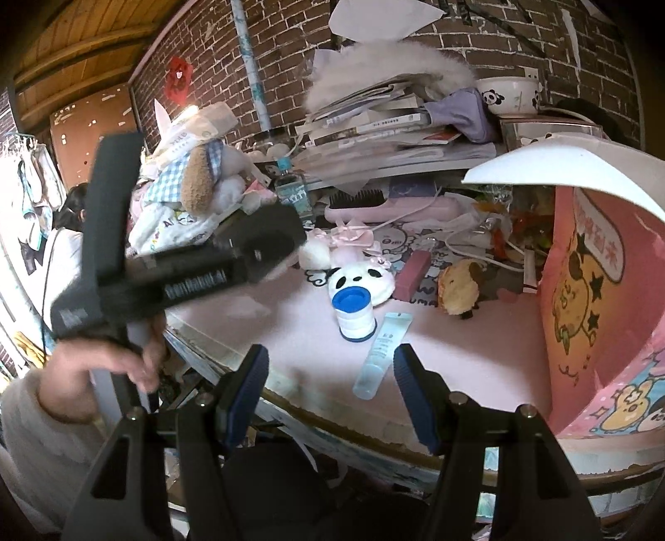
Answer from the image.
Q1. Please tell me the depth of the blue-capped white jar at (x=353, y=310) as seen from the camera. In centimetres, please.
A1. 17.9 cm

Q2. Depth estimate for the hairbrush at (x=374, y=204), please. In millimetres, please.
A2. 341 mm

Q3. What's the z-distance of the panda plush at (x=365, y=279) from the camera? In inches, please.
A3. 8.4 in

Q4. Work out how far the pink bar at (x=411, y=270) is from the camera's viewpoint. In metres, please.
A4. 0.227 m

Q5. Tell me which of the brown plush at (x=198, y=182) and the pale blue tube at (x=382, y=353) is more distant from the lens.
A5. The brown plush

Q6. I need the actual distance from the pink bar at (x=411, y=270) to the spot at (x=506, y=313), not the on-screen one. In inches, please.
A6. 3.8 in

